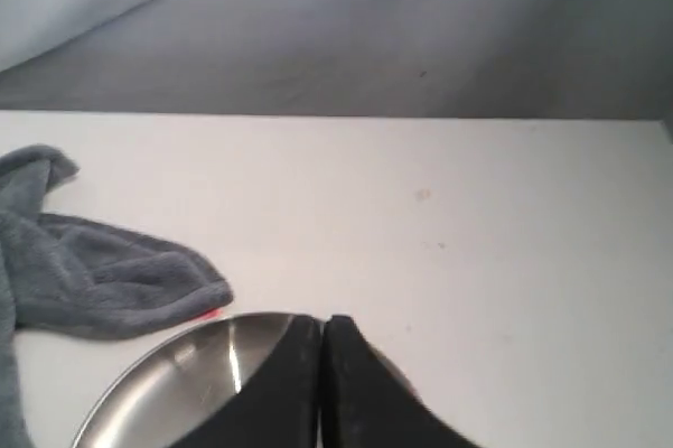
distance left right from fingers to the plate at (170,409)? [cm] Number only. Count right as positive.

-10.7

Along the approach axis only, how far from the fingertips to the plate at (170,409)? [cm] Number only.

24.6

